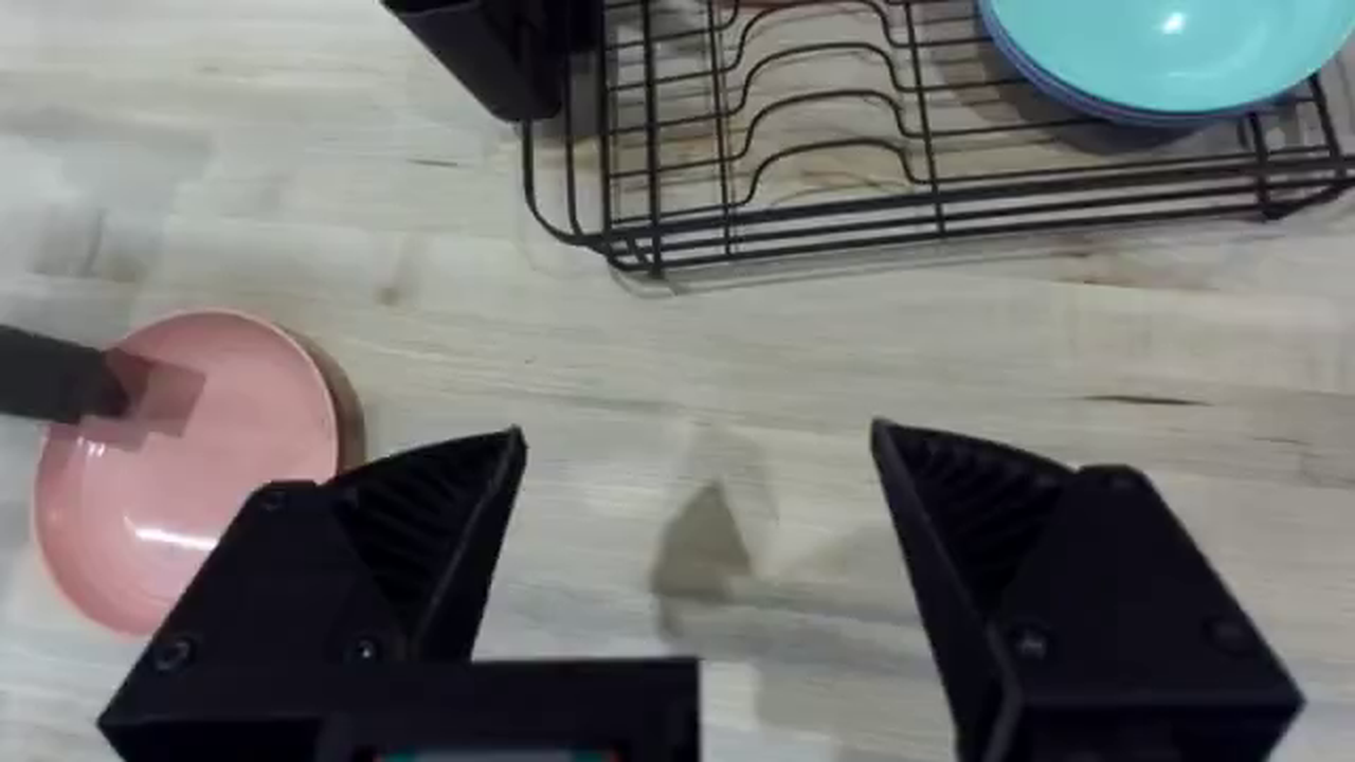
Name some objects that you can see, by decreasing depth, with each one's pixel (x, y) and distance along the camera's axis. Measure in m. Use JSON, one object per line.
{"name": "black wire dish rack", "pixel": [672, 134], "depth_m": 0.441}
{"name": "pink plate", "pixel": [128, 511], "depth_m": 0.436}
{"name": "turquoise bowl", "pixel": [1148, 56], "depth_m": 0.376}
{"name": "black utensil holder", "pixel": [511, 56], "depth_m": 0.361}

